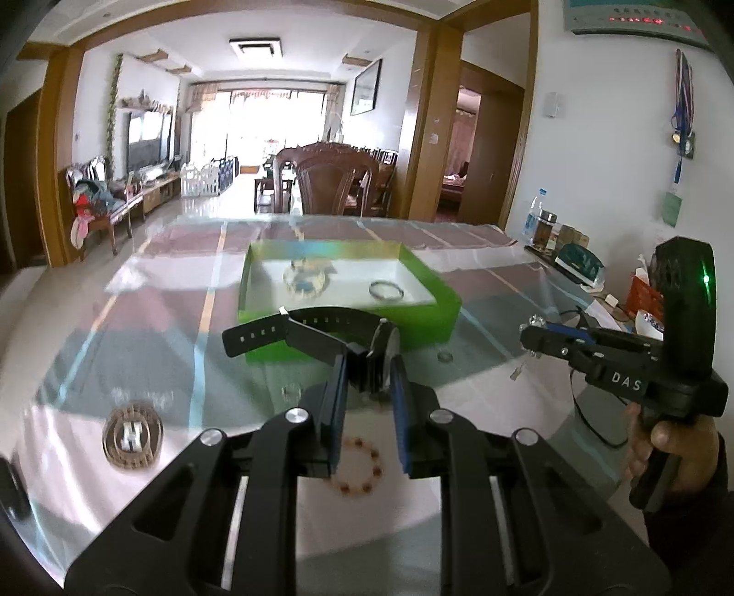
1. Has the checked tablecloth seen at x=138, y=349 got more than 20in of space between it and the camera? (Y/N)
N
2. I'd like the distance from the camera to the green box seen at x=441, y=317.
~13.9in
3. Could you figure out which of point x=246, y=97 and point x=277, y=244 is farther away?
Point x=246, y=97
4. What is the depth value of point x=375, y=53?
~116.1in
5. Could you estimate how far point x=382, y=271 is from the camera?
~20.7in
